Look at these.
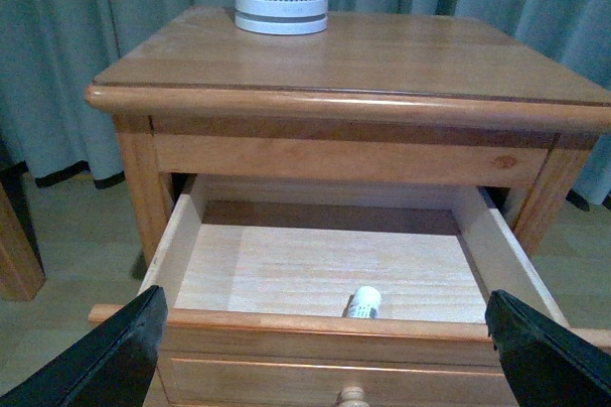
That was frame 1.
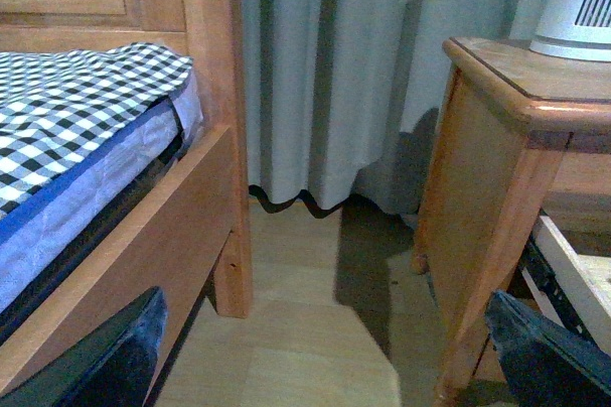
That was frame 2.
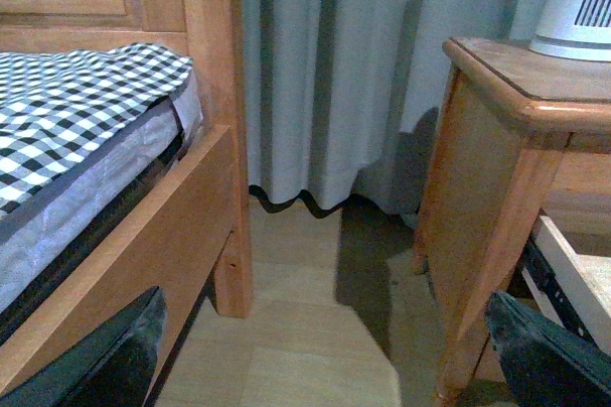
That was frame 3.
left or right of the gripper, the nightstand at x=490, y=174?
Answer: Right
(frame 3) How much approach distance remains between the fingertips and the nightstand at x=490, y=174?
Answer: 344 millimeters
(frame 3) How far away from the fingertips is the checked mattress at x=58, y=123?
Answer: 282 millimeters
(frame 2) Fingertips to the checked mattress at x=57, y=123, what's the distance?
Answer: 281 millimeters
